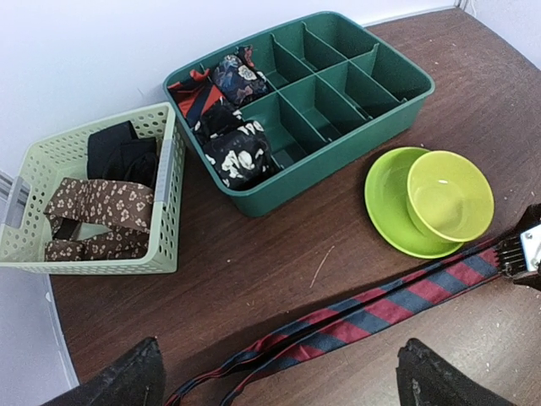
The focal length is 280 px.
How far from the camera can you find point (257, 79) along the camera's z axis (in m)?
0.34

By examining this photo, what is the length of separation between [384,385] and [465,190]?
0.824ft

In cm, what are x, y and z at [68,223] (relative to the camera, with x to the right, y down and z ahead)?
(-32.3, 1.9, 35.6)

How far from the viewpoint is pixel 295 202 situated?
35.0 cm

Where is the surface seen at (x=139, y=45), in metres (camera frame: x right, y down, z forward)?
(-0.209, -0.251, 0.345)

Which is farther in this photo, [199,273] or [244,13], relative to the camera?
[244,13]

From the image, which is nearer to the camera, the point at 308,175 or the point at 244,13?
the point at 308,175

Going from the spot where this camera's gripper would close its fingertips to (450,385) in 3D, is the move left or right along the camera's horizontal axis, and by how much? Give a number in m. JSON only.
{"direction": "right", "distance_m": 0.047}

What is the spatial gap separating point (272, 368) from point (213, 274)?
0.13 metres

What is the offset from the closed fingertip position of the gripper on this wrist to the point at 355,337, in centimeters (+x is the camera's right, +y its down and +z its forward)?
(8.2, 8.3, 18.5)

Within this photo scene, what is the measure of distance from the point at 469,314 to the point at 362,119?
0.27 m

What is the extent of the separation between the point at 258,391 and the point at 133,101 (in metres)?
0.47

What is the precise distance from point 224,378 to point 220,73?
371 millimetres

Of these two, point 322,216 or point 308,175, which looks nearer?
point 308,175

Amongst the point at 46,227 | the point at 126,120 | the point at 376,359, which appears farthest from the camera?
the point at 46,227

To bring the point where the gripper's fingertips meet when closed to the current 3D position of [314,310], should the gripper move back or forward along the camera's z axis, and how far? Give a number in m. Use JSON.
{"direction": "forward", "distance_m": 0.203}

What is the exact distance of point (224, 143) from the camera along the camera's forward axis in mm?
289

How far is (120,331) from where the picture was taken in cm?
30.0

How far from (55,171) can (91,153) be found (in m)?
0.17

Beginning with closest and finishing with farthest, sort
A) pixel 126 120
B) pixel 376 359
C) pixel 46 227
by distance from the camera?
pixel 376 359 → pixel 126 120 → pixel 46 227

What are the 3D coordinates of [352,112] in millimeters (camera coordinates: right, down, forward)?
(90, -120, 325)

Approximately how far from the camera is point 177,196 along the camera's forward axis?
351 mm

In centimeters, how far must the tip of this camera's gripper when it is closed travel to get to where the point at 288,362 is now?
20.7

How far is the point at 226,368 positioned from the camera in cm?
27.3

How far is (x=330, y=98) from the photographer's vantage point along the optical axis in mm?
350

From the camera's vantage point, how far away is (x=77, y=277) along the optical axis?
0.33 m

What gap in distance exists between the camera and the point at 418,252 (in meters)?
0.29
